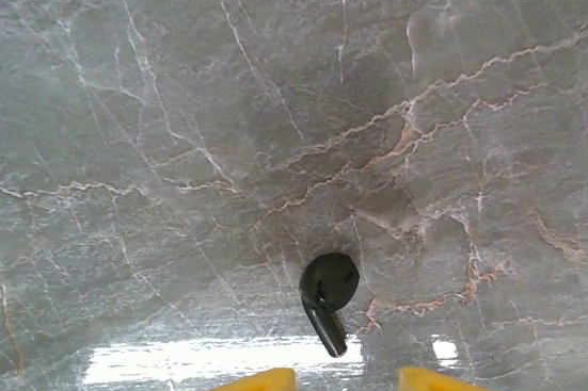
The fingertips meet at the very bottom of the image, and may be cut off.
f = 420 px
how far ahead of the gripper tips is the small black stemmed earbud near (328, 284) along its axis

2.9 cm

